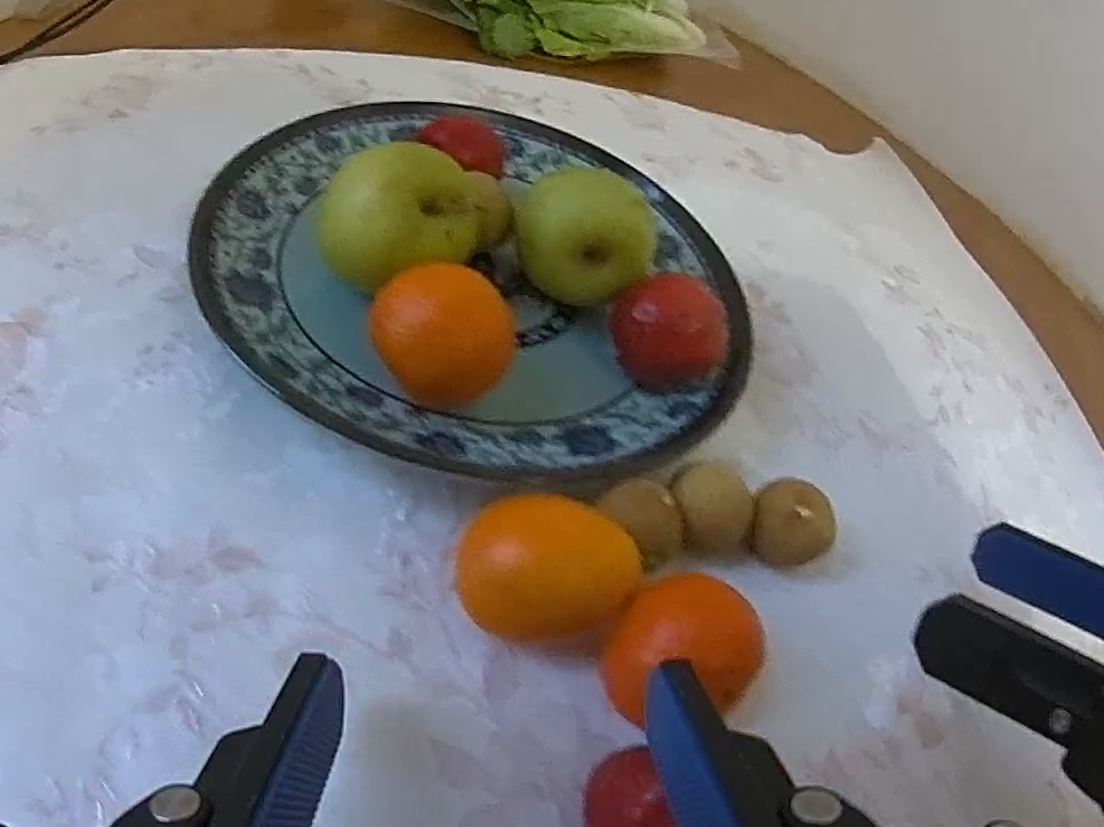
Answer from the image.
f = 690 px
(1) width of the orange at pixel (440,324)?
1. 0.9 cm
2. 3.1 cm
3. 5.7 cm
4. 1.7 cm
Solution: 2
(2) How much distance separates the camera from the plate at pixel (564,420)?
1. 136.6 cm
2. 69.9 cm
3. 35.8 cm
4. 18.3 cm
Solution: 4
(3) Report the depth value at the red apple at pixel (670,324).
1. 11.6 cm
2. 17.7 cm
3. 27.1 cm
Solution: 2
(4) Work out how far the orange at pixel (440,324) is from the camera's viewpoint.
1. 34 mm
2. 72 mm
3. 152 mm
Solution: 3
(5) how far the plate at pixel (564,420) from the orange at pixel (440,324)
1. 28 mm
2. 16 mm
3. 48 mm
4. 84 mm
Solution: 3
